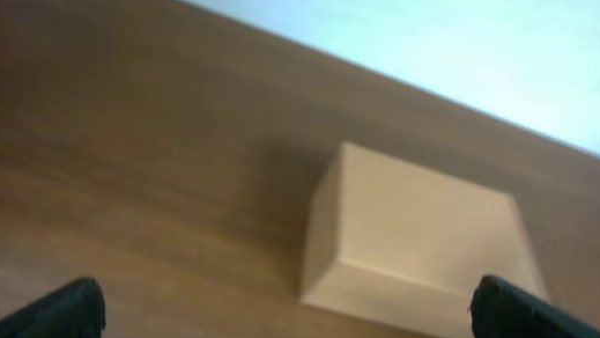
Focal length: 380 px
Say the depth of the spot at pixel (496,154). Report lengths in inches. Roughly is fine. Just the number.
26
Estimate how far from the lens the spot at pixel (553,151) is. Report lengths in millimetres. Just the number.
737
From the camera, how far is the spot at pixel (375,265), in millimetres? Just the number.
306
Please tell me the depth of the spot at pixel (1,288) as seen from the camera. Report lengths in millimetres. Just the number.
298
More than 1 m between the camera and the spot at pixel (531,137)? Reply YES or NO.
NO
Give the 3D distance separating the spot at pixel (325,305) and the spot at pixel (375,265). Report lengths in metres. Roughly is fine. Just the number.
0.09
